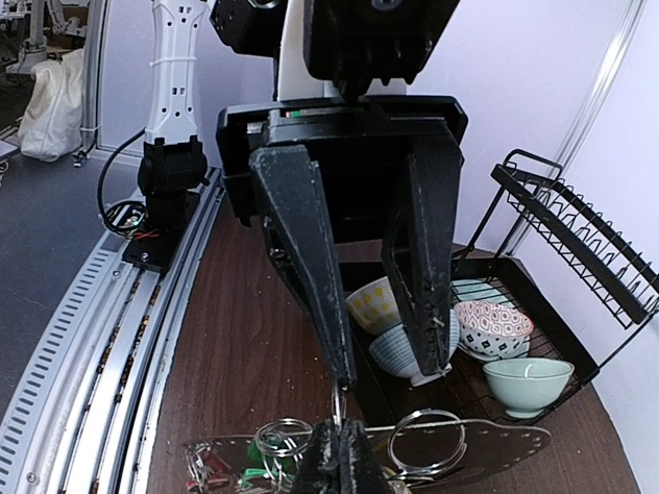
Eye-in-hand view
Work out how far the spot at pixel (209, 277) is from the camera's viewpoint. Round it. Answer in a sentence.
From where the picture was taken, the spot at pixel (209, 277) is about 46 cm away.

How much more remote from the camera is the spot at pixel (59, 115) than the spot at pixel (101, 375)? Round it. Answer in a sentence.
Measured from the camera, the spot at pixel (59, 115) sits behind the spot at pixel (101, 375) by 19 cm.

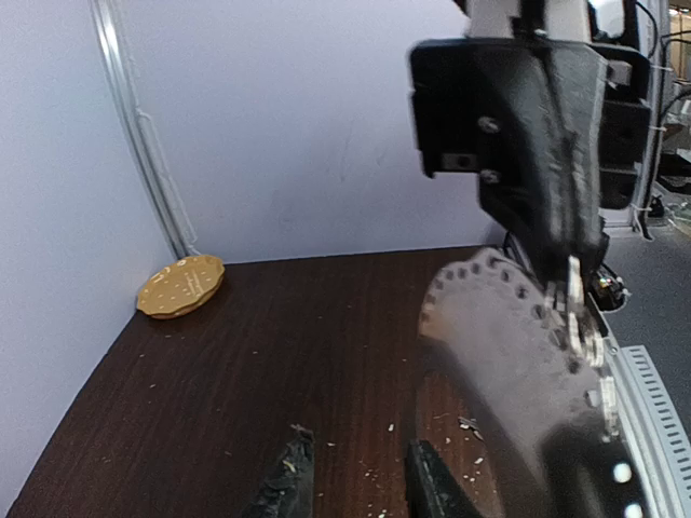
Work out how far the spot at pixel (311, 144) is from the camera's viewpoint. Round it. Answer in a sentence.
From where the picture was taken, the spot at pixel (311, 144) is about 63 cm away.

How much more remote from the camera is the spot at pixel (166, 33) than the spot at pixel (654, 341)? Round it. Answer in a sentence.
Measured from the camera, the spot at pixel (166, 33) sits behind the spot at pixel (654, 341) by 15 cm.

